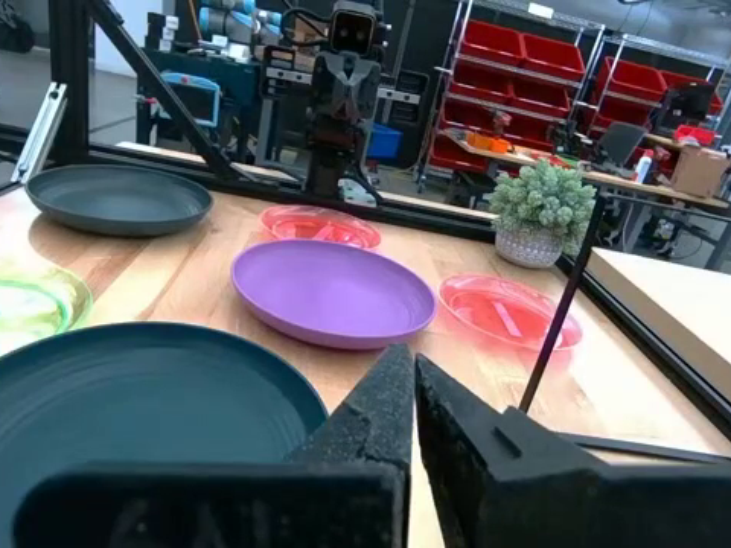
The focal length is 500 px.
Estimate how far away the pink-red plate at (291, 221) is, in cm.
64.8
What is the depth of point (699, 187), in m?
2.992
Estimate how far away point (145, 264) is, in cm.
47.3
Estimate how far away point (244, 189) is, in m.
0.718
